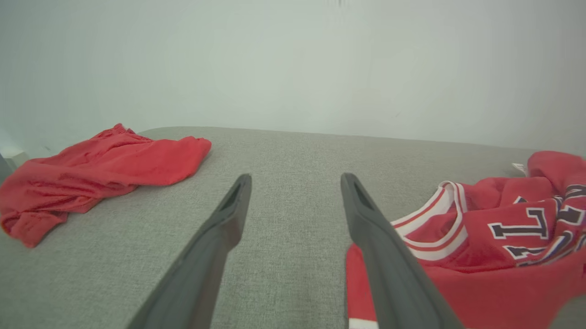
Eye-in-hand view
does pixel (442,119) sit further than 30 centimeters away from the lens
(Y/N)

Y

Determine whether pixel (191,33) is located at a distance greater than 20 centimeters from the camera. (Y/N)

Y

Judge whether pixel (420,252) lies more than 44 centimeters away from the camera. (Y/N)

N

How far away from the viewer does pixel (301,115) sit?

around 61.1 centimeters

Which has the larger distance to the camera, pixel (97,178) or pixel (392,129)?

pixel (392,129)

How far is pixel (277,41) from where the picture was taken?

around 52.1 centimeters

